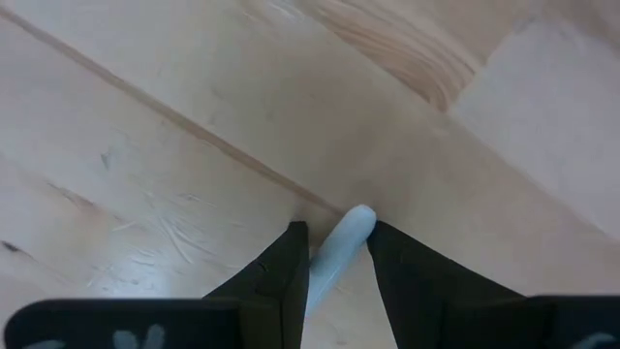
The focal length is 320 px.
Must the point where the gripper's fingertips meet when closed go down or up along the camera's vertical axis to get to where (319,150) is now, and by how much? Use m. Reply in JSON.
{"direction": "up", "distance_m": 0.025}

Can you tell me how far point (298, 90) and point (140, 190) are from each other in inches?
2.02

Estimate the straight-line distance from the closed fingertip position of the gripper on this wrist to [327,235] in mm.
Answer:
16

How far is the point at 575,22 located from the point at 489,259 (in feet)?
0.229

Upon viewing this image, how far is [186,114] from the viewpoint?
0.080m

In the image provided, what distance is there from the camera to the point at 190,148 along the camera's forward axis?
3.28 inches

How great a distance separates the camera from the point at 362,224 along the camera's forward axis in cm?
9.3

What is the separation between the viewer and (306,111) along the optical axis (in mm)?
82

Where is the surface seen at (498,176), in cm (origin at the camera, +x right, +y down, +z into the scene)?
(5.5, 0.0, 9.1)

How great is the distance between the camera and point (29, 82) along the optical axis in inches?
2.98

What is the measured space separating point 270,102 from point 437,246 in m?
0.067

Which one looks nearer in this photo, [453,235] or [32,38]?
[32,38]

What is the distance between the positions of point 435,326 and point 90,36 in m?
0.100

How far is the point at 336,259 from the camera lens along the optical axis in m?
0.097

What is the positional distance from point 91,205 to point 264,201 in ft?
0.158

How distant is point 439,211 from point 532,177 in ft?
0.095

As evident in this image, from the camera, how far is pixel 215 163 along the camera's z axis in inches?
3.35

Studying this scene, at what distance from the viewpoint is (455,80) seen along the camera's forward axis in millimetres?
82

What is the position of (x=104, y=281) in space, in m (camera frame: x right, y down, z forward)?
(-0.063, 0.032, 0.095)

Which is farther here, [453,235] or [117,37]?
[453,235]

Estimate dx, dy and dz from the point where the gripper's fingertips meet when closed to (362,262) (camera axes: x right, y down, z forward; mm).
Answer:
(6, 9, -9)

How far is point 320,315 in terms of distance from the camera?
4.13 inches

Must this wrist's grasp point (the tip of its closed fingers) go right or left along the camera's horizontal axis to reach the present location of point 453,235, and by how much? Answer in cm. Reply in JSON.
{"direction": "right", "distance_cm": 3.4}

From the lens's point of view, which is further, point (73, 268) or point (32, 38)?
point (73, 268)

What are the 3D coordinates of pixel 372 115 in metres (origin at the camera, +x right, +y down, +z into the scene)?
(0.016, -0.016, 0.083)
